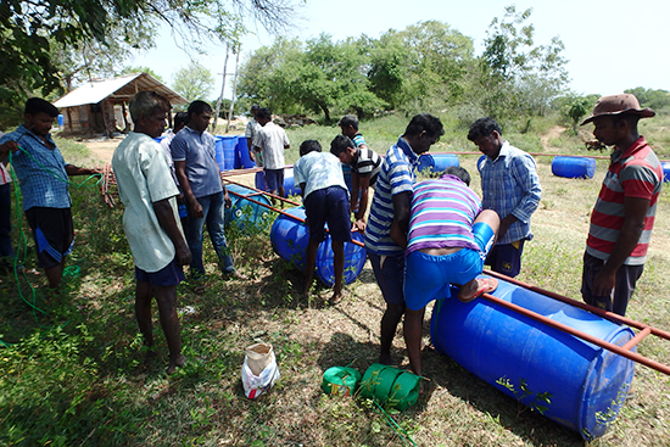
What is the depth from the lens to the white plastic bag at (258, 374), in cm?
272.9
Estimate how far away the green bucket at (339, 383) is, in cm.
276.6
